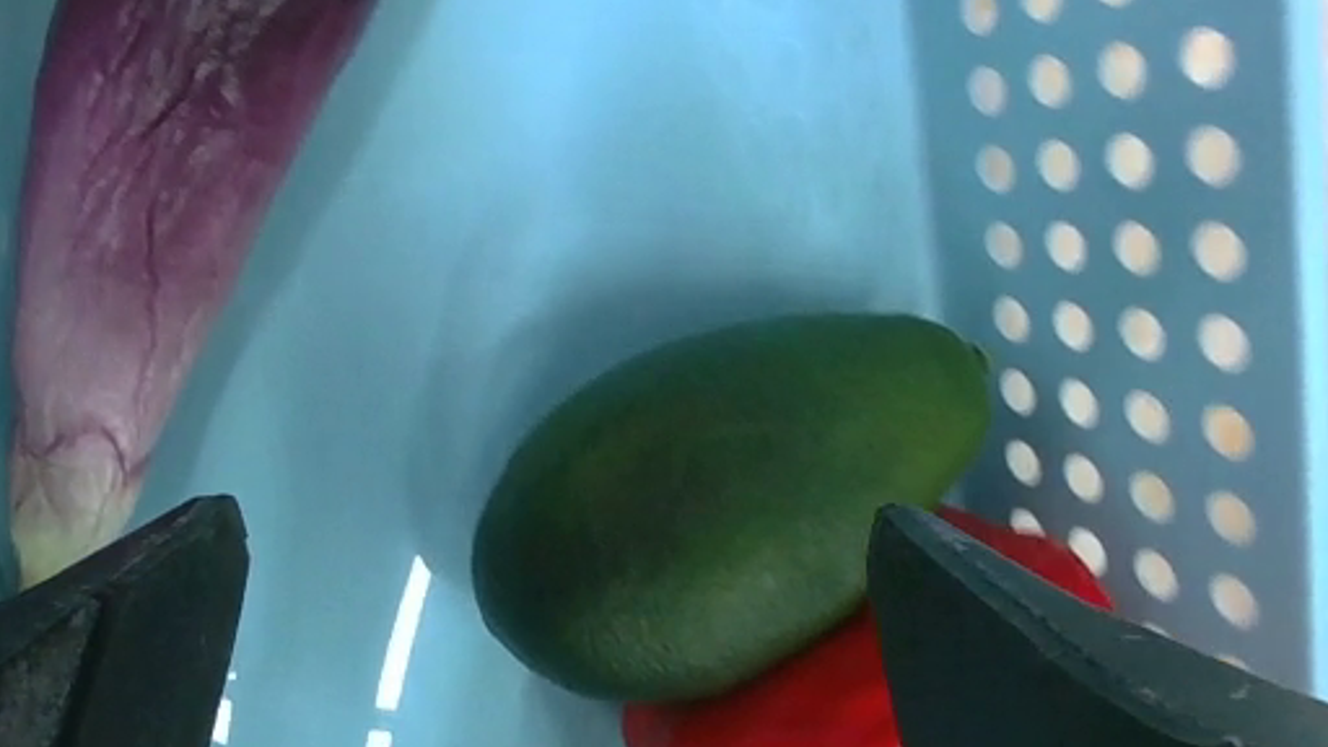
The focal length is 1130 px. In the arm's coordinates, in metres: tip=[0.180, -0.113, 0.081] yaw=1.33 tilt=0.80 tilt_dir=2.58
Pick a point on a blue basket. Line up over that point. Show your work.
Blue basket: pixel (846, 37)
Where the gripper would land: (438, 449)
Gap right in the picture: about 0.083 m
Gap up in the picture: about 0.080 m
Picture right, in the arm's axes = (cos(yaw), sin(yaw)) = (cos(1.33), sin(1.33)) = (0.238, 0.971)
Picture up, in the arm's axes = (-sin(yaw), cos(yaw)) = (-0.971, 0.238)
Move = gap right * picture right + gap up * picture up = 0.083 * (0.238, 0.971) + 0.080 * (-0.971, 0.238) = (-0.058, 0.100) m
Target = tip + move = (0.180, -0.113) + (-0.058, 0.100) = (0.122, -0.013) m
Length of the move = sqrt((-0.058)^2 + 0.100^2) = 0.116 m
Lined up to begin with (within 0.02 m)? 0.116 >= 0.02, so no
